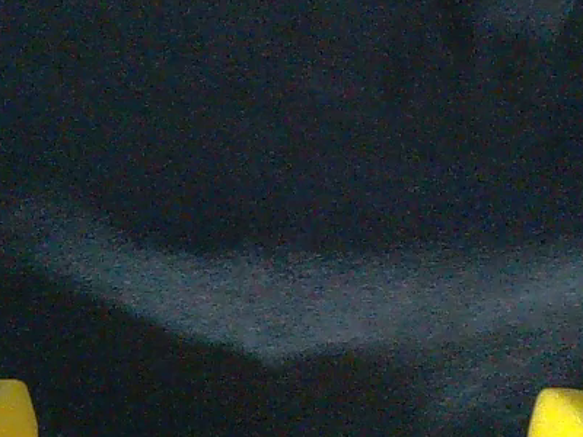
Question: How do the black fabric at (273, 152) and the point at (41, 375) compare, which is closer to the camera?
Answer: The point at (41, 375)

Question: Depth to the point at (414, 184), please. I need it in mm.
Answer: 167 mm

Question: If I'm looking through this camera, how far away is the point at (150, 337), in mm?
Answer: 140 mm

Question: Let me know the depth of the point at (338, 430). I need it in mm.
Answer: 151 mm

